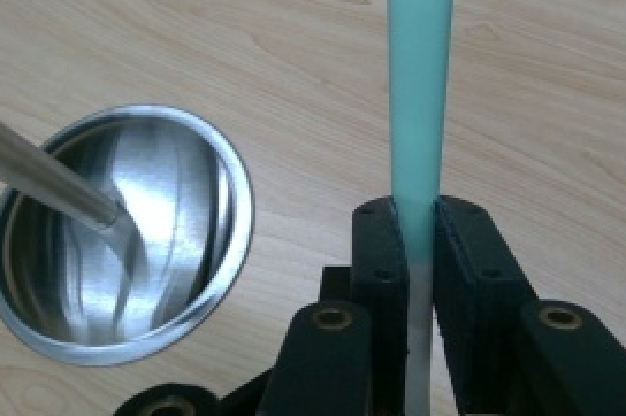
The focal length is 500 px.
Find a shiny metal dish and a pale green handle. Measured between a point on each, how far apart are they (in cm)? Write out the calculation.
Shiny metal dish: at (100, 309), depth ~ 25.4 cm
Pale green handle: at (410, 116), depth ~ 9.0 cm
Offset in the image plane ~ 16.1 cm
Depth offset = 25.4 - 9.0 = 16.4 cm
Straight-line distance = sqrt(offset in the image plane**2 + depth offset**2) = sqrt(16.1**2 + 16.4**2) = 23.0 cm
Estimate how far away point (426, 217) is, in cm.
9.9
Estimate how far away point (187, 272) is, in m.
0.259
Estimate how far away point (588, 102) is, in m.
0.280
